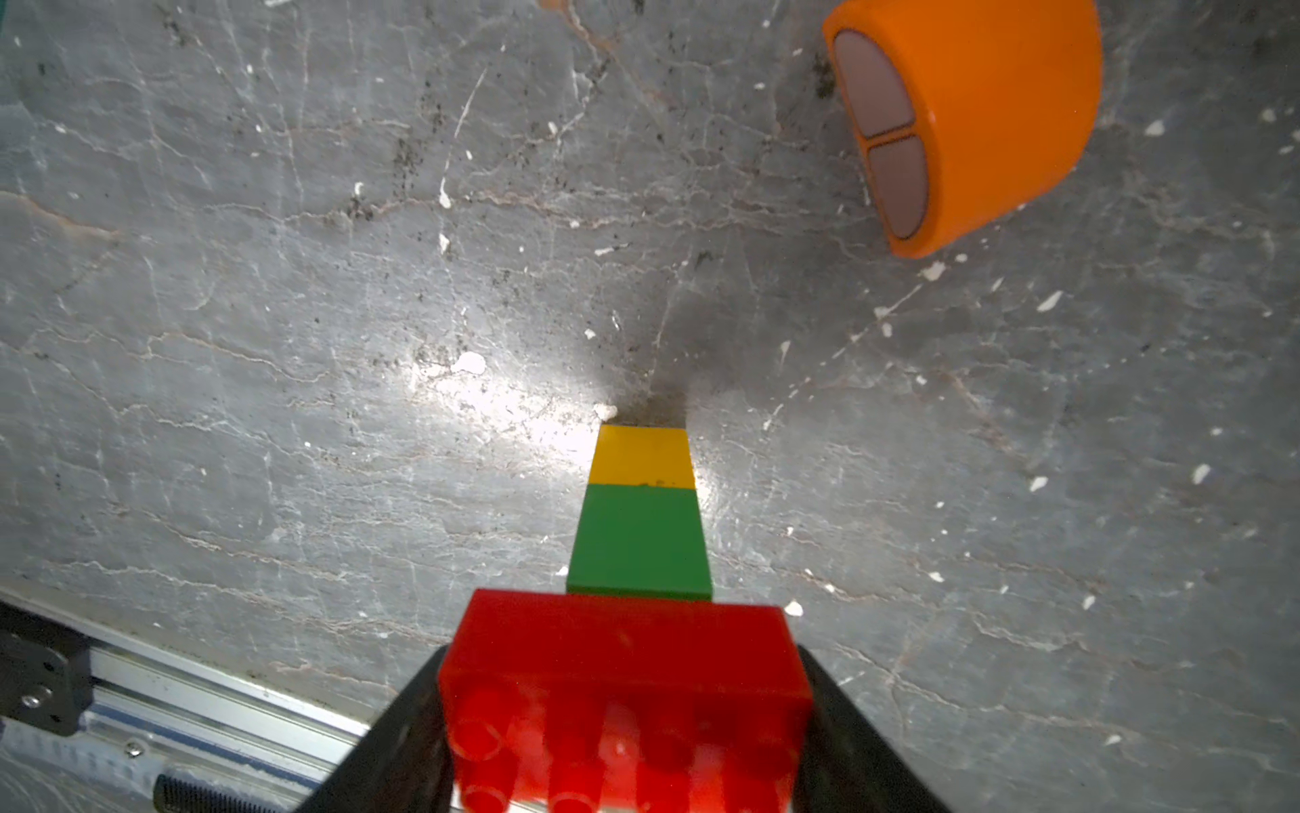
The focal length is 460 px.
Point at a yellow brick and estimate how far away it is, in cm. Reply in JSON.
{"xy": [638, 455], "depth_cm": 14.6}
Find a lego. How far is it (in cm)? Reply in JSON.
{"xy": [643, 704], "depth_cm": 7.7}
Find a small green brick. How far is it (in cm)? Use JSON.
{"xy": [638, 546], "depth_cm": 11.0}
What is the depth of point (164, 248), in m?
0.158
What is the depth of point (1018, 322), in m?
0.144
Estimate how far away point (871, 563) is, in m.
0.180
